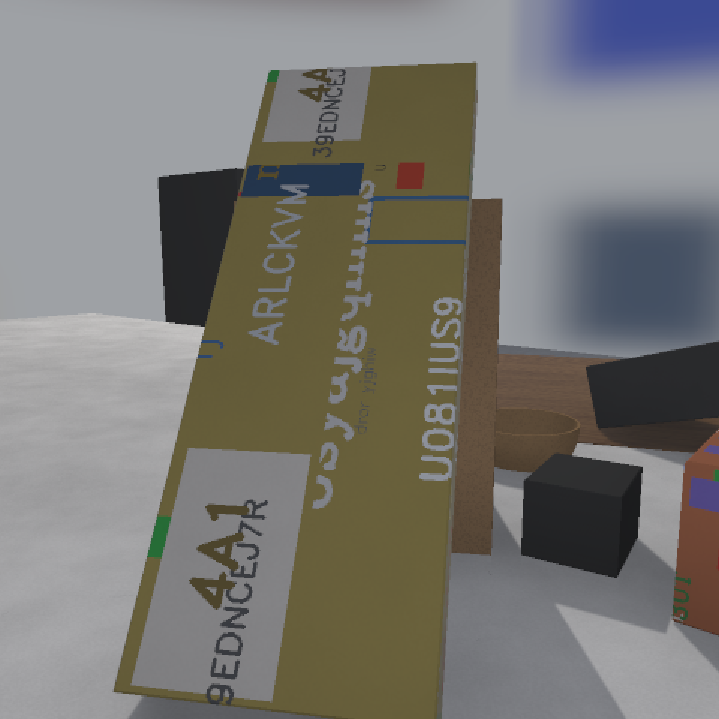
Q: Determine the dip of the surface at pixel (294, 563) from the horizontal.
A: roughly 55°
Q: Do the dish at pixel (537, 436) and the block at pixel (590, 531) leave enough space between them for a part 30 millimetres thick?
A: yes
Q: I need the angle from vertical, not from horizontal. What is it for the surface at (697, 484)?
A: roughly 0°
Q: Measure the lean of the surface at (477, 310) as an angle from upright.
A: roughly 0°
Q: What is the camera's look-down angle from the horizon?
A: roughly 10°
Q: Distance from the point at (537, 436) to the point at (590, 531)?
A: roughly 97 millimetres
